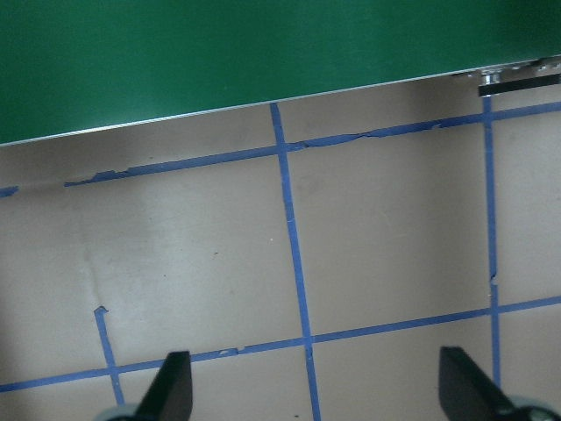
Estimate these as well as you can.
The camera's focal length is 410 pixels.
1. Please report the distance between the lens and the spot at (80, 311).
Approximately 49.4 cm.
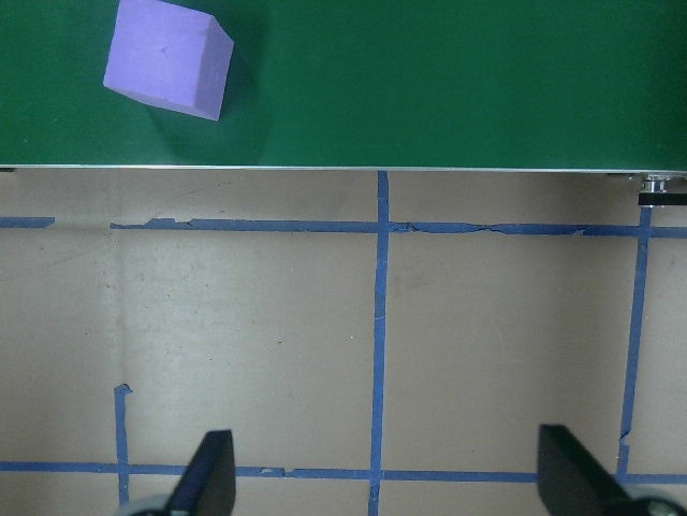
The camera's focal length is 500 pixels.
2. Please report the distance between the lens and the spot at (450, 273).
Approximately 46.2 cm.
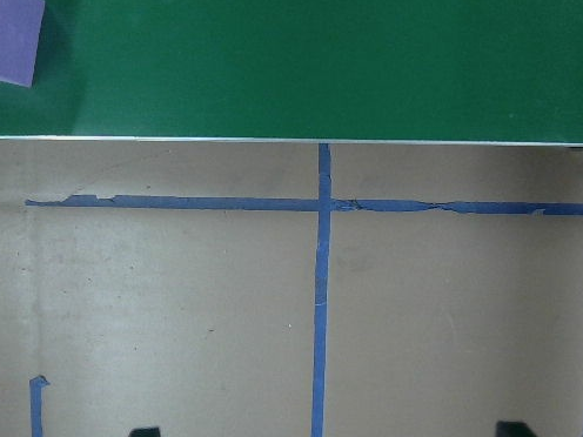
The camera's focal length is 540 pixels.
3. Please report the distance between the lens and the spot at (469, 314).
Approximately 46.7 cm.
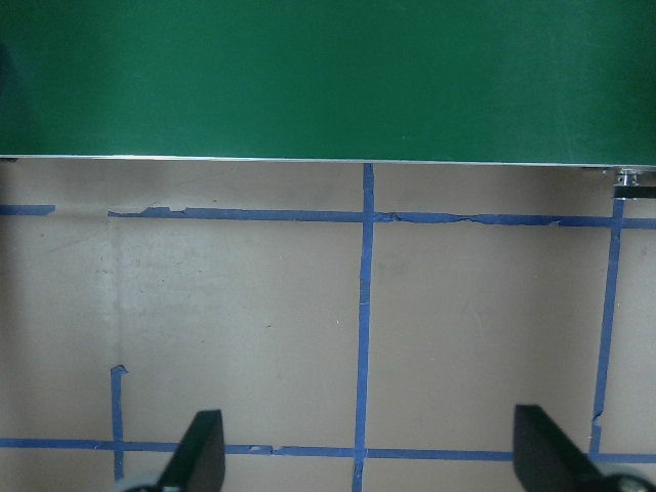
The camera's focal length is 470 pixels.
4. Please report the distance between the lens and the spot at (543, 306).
Approximately 46.7 cm.
